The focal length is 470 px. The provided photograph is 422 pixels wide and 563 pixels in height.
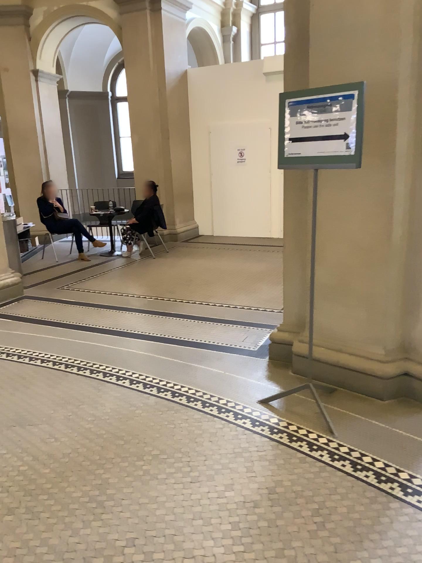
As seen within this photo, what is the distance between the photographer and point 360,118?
90.2 inches

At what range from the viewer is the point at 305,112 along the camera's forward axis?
2.44 metres

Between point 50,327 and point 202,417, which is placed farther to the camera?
point 50,327

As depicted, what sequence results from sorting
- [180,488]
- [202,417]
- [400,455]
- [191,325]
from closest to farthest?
[180,488]
[400,455]
[202,417]
[191,325]

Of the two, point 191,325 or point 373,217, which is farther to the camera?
point 191,325

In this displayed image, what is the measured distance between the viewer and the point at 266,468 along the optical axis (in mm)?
2303

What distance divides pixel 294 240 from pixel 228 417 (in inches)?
50.5

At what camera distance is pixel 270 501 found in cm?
208

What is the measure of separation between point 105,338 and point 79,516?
219 cm

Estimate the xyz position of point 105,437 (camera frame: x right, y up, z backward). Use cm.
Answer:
(-59, -88, -262)

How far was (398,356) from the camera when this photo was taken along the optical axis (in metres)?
2.90

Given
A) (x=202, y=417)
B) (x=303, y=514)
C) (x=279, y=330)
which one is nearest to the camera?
(x=303, y=514)

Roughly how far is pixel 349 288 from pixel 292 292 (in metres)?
0.51

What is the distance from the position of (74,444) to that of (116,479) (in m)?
0.42

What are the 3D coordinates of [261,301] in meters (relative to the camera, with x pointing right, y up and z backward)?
(0.51, -0.22, -4.79)

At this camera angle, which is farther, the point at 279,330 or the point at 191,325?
the point at 191,325

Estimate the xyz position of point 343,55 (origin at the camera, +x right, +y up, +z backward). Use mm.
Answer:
(749, 1284, -2678)

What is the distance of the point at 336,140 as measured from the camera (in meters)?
2.38

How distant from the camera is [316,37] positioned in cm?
281

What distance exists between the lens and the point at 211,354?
3697mm

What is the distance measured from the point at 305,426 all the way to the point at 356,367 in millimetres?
598

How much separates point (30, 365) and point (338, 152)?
9.01 ft

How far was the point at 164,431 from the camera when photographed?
2652 mm
